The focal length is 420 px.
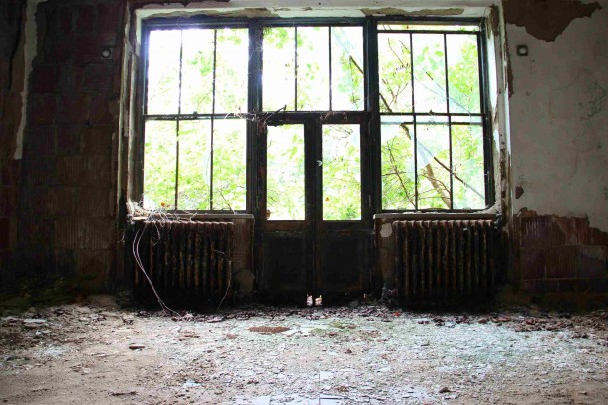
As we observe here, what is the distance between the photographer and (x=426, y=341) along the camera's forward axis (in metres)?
2.37

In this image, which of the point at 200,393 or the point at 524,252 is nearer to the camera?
the point at 200,393

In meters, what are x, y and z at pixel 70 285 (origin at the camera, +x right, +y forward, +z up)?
(-1.81, 3.28, -0.65)

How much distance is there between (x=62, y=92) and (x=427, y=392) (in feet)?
11.5

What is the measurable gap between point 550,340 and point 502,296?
0.95 meters

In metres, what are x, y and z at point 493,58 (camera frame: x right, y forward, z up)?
(1.59, 3.54, 1.21)

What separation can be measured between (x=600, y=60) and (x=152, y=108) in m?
3.73

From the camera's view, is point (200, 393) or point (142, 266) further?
point (142, 266)

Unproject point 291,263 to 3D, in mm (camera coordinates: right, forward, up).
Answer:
(-104, 3514, -510)

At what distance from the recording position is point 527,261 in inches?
129

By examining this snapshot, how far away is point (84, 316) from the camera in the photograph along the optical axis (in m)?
2.90

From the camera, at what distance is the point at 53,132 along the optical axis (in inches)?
136

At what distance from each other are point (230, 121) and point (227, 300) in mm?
1505

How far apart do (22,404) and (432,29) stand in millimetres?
3787

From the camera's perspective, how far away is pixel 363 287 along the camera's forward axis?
137 inches

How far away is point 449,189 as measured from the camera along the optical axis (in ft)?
11.7

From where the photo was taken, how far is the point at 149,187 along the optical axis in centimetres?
364

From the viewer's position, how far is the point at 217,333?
2.57 m

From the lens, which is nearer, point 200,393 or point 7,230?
point 200,393

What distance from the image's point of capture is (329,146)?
3602 millimetres

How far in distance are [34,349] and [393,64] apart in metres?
3.26
